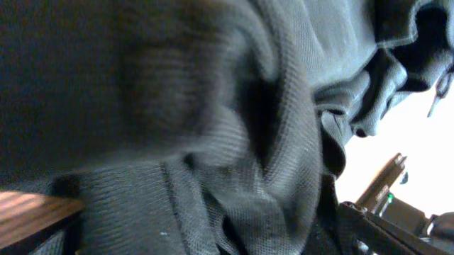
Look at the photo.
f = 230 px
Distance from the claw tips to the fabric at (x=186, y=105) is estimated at 2.1 inches.
